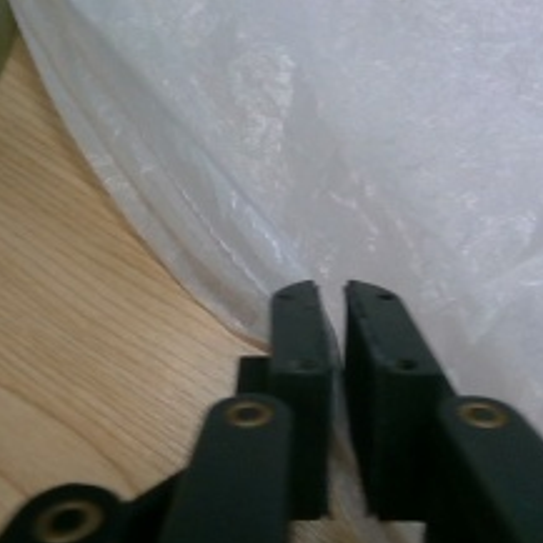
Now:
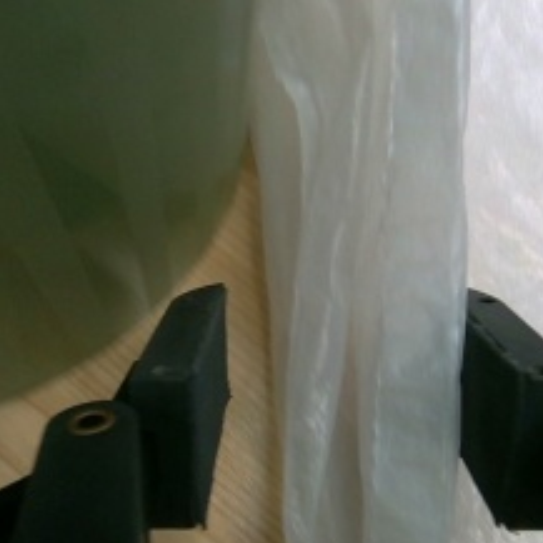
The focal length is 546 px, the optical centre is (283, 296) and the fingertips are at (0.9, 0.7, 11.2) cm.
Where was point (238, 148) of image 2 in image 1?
[1, 5]
